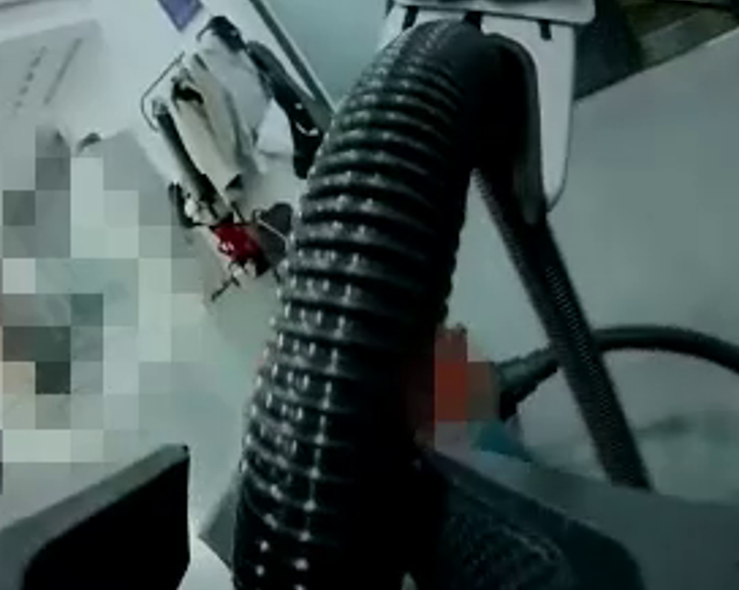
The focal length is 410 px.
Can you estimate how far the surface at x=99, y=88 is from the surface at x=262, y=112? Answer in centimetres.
189

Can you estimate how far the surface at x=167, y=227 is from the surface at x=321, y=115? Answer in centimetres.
176

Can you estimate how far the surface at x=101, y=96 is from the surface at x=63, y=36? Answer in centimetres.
64

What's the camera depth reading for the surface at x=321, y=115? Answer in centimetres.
229

